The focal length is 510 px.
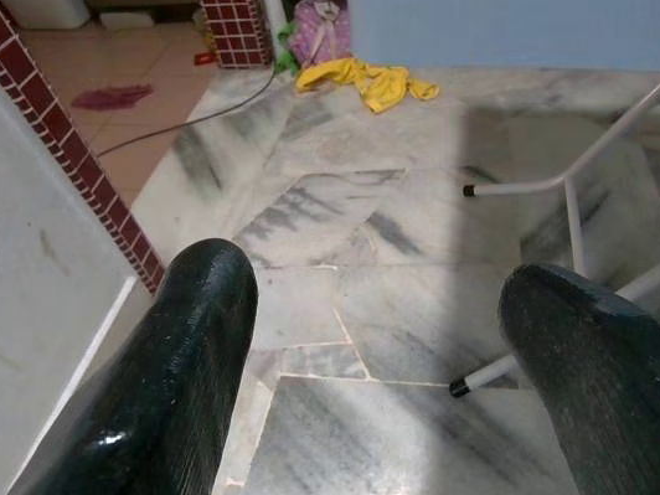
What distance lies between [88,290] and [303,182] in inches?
21.41

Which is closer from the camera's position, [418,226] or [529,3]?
[529,3]

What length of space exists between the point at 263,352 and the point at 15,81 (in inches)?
22.84

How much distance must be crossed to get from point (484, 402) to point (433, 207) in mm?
456

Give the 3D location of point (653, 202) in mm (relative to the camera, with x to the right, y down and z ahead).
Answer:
(684, -94, 1020)

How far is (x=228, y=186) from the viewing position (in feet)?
4.135

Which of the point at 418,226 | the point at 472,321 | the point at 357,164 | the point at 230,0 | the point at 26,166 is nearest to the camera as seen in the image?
the point at 26,166

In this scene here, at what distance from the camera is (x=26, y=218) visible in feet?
2.527

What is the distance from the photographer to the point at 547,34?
0.791 feet

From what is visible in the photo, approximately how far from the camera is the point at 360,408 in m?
0.857

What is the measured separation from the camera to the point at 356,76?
1.449m

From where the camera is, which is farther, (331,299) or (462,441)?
(331,299)

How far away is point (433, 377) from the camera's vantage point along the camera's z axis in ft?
2.850

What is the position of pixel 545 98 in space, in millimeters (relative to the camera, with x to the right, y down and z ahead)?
(579, -399, 1316)

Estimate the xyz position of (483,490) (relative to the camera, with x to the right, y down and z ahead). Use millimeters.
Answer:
(237, 376, 750)

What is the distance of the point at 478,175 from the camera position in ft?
3.825

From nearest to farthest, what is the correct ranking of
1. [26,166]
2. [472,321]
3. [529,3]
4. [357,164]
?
[529,3] < [26,166] < [472,321] < [357,164]

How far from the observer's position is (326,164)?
126.2 centimetres

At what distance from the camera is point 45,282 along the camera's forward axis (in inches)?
31.75

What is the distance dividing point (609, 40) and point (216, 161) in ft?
3.866

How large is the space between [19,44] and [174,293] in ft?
2.658

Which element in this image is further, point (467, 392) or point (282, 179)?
point (282, 179)

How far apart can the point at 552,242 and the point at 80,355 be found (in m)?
0.923
